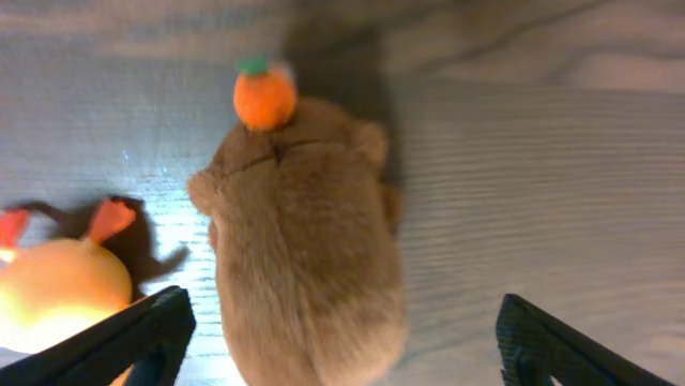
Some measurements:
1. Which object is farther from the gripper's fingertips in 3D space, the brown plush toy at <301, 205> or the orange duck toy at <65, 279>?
orange duck toy
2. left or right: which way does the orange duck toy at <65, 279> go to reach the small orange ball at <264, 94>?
right
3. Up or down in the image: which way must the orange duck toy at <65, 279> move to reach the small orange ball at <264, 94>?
up
